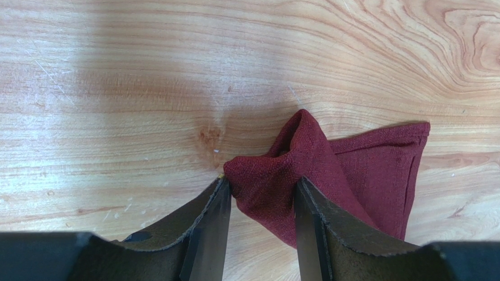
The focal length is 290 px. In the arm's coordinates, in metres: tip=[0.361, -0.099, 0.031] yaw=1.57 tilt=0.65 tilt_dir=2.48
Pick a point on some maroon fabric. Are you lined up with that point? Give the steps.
Maroon fabric: pixel (361, 168)
Spot straight below the gripper: (246, 164)
Gap right in the image: about 0.086 m
Gap up in the image: about -0.019 m
Image right, in the arm's axes = (cos(yaw), sin(yaw)) = (cos(1.57), sin(1.57)) = (0.001, 1.000)
Image up, in the arm's axes = (-sin(yaw), cos(yaw)) = (-1.000, 0.001)
Move = gap right * image right + gap up * image up = 0.086 * (0.001, 1.000) + (-0.019) * (-1.000, 0.001) = (0.019, 0.086) m
New position = tip + move = (0.361, -0.099) + (0.019, 0.086) = (0.380, -0.013) m
Length of the move = sqrt(0.019^2 + 0.086^2) = 0.088 m
Lined up (within 0.02 m)? 0.088 >= 0.02, so no
